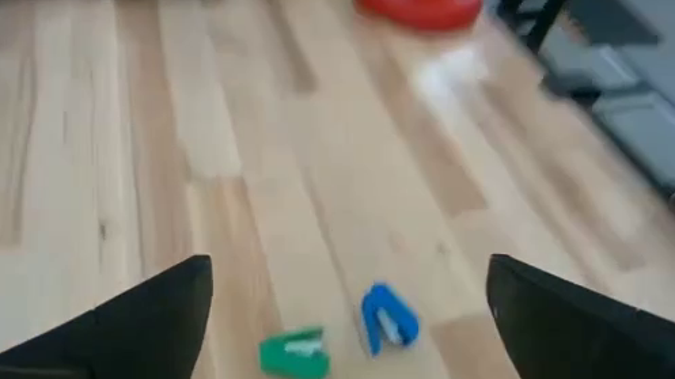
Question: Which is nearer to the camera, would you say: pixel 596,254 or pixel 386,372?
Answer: Pixel 386,372

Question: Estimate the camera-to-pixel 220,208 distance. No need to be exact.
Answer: 31 cm

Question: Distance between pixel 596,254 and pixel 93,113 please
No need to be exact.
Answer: 41 cm

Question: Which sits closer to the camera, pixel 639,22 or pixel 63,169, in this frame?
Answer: Pixel 63,169

